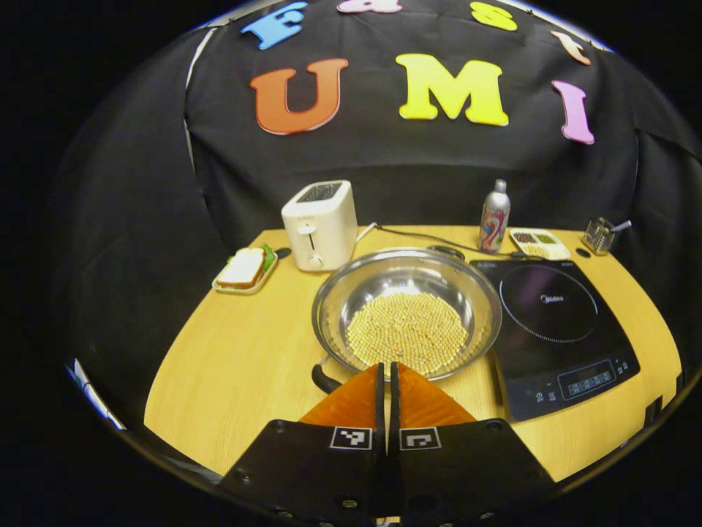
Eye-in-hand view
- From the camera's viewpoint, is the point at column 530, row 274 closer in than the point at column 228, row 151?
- yes
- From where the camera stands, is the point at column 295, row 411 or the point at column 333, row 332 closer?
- the point at column 295, row 411
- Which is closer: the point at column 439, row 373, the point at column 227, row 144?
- the point at column 439, row 373
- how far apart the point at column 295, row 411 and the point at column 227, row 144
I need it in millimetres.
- 864 mm
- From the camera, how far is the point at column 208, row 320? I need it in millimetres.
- 411 mm
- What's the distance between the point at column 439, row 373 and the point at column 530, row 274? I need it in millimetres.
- 276 mm
